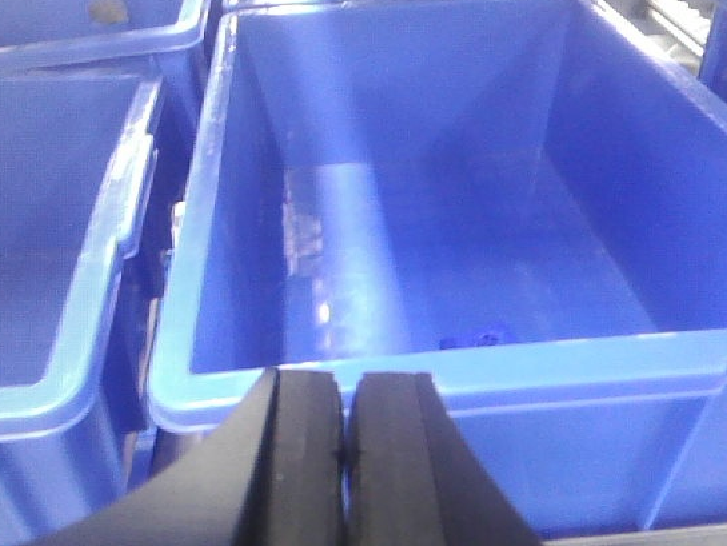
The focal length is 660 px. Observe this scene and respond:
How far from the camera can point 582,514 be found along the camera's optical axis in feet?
1.243

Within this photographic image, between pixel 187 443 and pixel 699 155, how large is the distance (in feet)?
1.255

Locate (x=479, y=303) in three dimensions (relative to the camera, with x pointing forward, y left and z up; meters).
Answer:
(0.550, -0.095, -0.025)

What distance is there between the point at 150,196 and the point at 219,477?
37.9 cm

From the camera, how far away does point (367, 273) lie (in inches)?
23.02

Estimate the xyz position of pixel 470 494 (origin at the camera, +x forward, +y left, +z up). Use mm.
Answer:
(84, -13, -28)

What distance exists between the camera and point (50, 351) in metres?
0.518

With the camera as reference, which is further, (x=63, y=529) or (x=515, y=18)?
(x=515, y=18)

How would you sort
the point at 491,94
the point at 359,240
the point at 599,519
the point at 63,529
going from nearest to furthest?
the point at 63,529 < the point at 599,519 < the point at 359,240 < the point at 491,94

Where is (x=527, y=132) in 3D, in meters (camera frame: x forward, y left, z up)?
(0.717, -0.175, 0.150)

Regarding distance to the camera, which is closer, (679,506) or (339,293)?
(679,506)

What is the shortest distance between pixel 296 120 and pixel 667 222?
0.366 m

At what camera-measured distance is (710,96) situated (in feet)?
1.520

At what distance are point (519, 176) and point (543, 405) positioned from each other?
1.479 feet

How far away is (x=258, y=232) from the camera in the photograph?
57.3cm

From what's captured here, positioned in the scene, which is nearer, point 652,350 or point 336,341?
point 652,350

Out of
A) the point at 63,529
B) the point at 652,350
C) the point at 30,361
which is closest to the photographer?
the point at 63,529

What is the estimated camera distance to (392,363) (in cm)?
28.1

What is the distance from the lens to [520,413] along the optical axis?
295 millimetres

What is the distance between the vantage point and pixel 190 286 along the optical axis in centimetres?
32.2

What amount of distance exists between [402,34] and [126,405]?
1.470ft

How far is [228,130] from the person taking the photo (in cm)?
46.5

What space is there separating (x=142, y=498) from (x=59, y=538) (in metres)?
0.013
